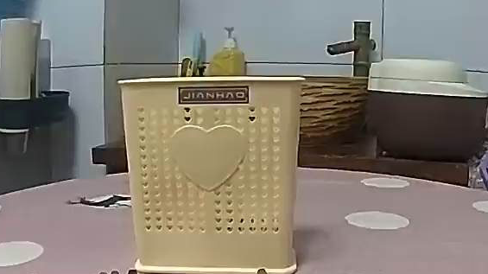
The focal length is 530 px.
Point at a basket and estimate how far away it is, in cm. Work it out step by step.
Position in the image: (212, 144)
Edge pixels: (129, 175), (294, 175)
Span in pixels = 294 - 129 = 165 px
Real span ≈ 12.9 cm
Distance = focal length × real span / span in pixels = 530 × 12.9 / 165 = 41.4 cm
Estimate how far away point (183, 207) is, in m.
0.41
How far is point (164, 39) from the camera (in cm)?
139.8
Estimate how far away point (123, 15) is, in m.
1.18
